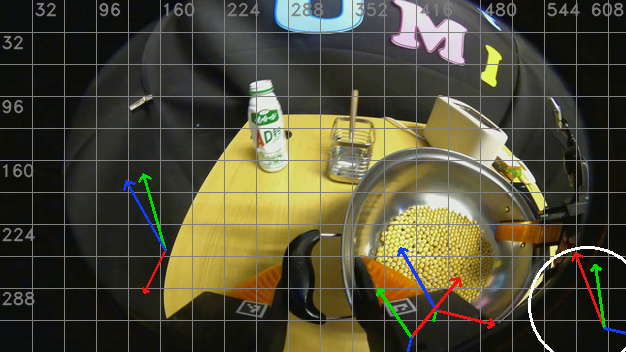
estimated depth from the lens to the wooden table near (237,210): 28.6 centimetres
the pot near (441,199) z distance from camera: 20.6 centimetres
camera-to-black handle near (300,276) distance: 9.9 centimetres
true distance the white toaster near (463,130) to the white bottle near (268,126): 42.3 centimetres
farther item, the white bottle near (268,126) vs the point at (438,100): the point at (438,100)
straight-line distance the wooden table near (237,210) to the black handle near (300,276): 22.5 centimetres
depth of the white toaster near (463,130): 28.4 centimetres
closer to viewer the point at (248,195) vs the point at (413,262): the point at (413,262)
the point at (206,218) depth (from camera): 26.8 centimetres
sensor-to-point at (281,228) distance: 26.4 centimetres
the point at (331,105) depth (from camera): 62.4 centimetres
